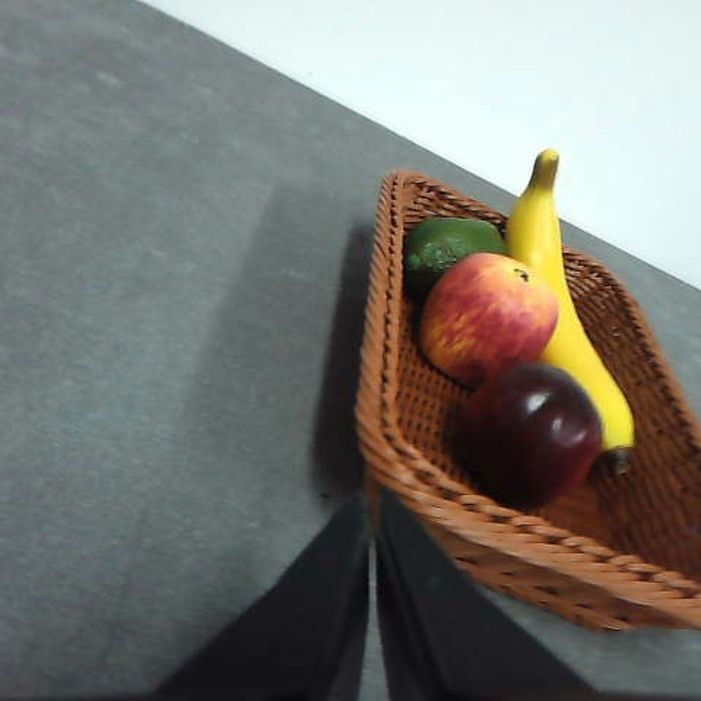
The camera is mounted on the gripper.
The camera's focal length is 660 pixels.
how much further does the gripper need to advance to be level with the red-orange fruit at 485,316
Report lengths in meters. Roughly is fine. 0.22 meters ahead.
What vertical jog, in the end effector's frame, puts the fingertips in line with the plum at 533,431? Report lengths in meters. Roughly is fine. The up/down move of the end effector in its own frame that lines it up with the plum at 533,431 is 0.06 meters down.
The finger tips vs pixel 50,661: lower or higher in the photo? In the photo, the finger tips appear higher than pixel 50,661.
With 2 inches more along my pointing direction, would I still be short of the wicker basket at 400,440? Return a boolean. True
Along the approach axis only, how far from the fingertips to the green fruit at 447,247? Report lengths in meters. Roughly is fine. 0.28 meters more.
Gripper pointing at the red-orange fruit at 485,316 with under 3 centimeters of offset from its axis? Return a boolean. False
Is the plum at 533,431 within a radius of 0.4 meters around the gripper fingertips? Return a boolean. True
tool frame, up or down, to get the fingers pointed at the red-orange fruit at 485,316 You'd move down.
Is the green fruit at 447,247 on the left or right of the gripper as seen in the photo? I'd say right.
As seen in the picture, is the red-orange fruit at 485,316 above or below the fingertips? In the picture, the red-orange fruit at 485,316 is above the fingertips.
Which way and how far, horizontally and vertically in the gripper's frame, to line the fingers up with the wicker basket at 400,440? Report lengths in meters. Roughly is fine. Move the gripper 0.01 meters right and 0.04 meters down.
